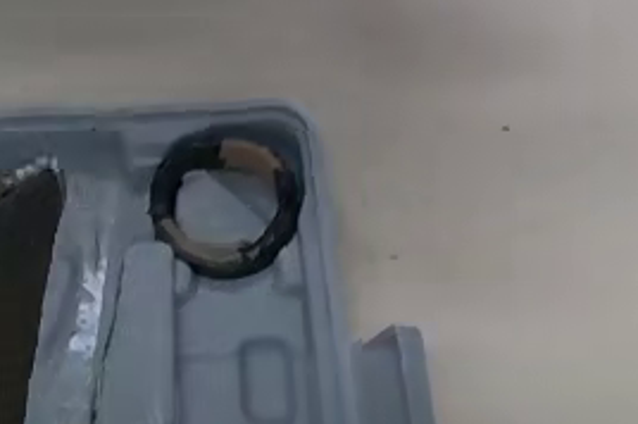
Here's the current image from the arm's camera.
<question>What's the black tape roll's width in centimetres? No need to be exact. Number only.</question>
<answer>5</answer>
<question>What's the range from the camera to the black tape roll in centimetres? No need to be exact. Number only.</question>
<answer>29</answer>
